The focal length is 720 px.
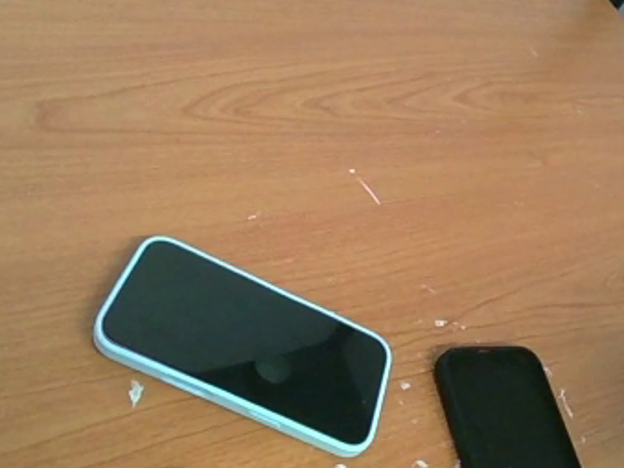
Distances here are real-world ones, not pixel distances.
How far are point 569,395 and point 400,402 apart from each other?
12.8 centimetres

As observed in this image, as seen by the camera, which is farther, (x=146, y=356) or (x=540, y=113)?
(x=540, y=113)

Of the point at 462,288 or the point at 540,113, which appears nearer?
the point at 462,288

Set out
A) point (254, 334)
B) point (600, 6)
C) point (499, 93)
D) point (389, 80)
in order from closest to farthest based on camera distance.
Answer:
point (254, 334) < point (389, 80) < point (499, 93) < point (600, 6)

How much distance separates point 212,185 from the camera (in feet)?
1.464

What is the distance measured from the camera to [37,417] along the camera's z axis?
1.071 feet

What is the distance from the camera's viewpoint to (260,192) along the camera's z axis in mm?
458

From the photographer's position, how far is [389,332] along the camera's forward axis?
16.86 inches

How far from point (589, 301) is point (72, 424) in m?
0.363

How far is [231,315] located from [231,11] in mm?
275

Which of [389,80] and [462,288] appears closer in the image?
[462,288]

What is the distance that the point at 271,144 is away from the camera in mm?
487

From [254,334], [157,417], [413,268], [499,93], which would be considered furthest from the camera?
[499,93]

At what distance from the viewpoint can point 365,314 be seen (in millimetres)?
430

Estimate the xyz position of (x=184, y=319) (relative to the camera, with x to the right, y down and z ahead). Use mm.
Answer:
(-64, 44, 370)

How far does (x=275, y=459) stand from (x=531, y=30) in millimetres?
551

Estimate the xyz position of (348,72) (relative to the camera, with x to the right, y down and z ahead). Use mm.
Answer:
(29, -126, 568)

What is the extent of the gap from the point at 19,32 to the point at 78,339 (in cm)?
21.8

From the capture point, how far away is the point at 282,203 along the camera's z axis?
45.9cm

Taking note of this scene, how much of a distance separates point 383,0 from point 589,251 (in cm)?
28.9

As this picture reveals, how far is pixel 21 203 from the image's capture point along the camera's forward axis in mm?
390

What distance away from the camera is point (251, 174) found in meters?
0.464

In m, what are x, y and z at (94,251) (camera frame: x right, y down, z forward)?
(-0.114, 0.010, 0.388)
